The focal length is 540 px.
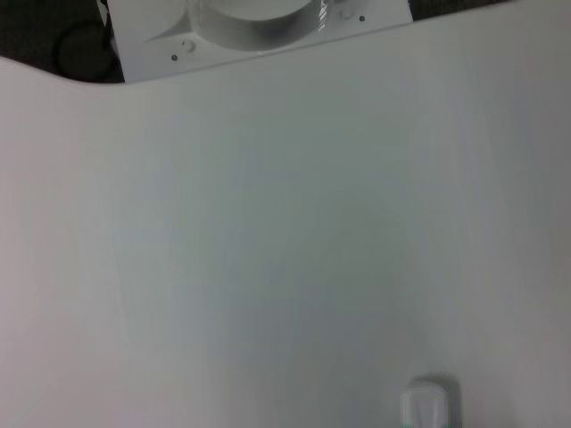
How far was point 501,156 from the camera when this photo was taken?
0.20 m

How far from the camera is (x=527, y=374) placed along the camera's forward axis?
19.1 centimetres

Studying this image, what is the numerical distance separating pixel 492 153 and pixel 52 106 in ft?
0.52

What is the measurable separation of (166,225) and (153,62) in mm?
570

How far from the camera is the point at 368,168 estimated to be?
0.645 feet

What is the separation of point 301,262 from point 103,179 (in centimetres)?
7.5

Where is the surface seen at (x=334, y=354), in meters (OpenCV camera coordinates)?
(0.015, 0.048, 0.188)

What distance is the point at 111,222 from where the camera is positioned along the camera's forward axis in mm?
189

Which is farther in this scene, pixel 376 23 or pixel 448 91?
pixel 376 23

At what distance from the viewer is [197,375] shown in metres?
0.18

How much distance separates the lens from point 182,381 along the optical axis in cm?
18.4

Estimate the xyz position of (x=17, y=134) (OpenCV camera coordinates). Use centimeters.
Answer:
(-9.6, -2.8, 19.1)

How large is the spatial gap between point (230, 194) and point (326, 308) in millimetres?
53

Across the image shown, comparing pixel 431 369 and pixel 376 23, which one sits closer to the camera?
pixel 431 369

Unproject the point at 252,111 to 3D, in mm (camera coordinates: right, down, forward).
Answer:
(-14, -38, 196)

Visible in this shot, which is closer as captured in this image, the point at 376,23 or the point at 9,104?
the point at 9,104

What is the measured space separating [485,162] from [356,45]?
0.06 metres

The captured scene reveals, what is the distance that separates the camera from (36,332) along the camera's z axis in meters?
0.18

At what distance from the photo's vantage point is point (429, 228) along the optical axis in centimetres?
19.5

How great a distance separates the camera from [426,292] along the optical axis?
19.3 cm

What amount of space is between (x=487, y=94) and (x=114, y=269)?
0.15 metres
